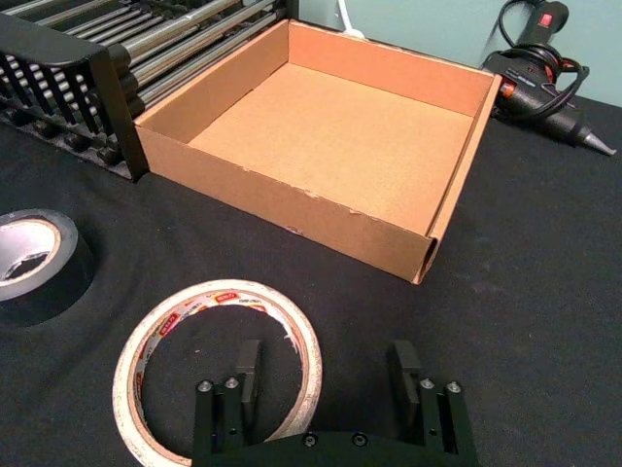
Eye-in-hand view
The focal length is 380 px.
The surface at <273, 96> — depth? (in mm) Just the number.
338
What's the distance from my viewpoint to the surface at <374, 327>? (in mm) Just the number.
197
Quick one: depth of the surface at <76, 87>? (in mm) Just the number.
222
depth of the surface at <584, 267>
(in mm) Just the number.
230
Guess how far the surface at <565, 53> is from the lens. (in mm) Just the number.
360
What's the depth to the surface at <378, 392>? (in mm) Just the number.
176
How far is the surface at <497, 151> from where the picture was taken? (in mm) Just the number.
303
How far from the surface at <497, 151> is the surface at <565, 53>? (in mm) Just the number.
152
